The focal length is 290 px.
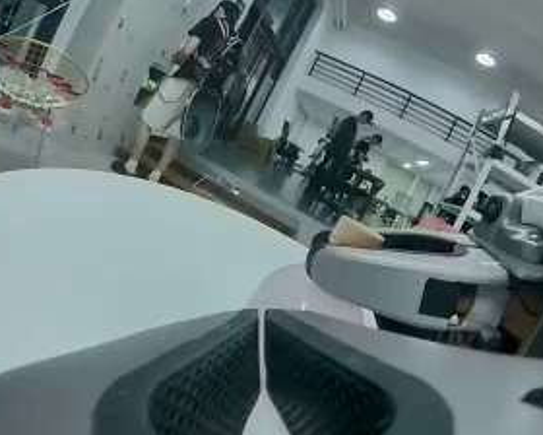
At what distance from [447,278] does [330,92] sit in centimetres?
498.5

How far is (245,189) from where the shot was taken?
117.65 inches

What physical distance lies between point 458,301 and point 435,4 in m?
3.380

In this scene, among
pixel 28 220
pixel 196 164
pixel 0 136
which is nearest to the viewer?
pixel 28 220

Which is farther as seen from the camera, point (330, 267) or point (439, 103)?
point (439, 103)

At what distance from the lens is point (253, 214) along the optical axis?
2621mm

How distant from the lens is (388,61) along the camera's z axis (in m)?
4.223

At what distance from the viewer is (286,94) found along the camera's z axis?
465.9cm

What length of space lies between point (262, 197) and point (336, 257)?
2927 mm

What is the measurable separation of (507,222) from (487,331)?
0.224 feet

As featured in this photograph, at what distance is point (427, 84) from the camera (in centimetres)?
416.2

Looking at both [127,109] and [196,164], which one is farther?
[196,164]

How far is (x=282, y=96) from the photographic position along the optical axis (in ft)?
15.312

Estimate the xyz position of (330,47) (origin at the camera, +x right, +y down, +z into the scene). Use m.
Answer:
(1.036, -2.848, 4.387)

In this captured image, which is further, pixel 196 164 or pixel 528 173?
pixel 196 164

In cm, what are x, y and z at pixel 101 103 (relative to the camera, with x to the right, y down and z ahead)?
(-142.4, -91.5, 209.8)

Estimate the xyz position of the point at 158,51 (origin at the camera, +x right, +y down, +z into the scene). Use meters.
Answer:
(-1.051, -1.508, 2.303)

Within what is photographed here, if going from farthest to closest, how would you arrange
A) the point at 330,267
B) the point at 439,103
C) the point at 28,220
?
the point at 439,103 > the point at 28,220 > the point at 330,267

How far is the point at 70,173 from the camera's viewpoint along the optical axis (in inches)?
11.21

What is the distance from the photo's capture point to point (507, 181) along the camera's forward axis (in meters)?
2.101

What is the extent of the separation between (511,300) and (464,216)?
230.5 centimetres

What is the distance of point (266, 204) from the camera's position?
9.582ft

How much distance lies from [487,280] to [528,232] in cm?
5.0
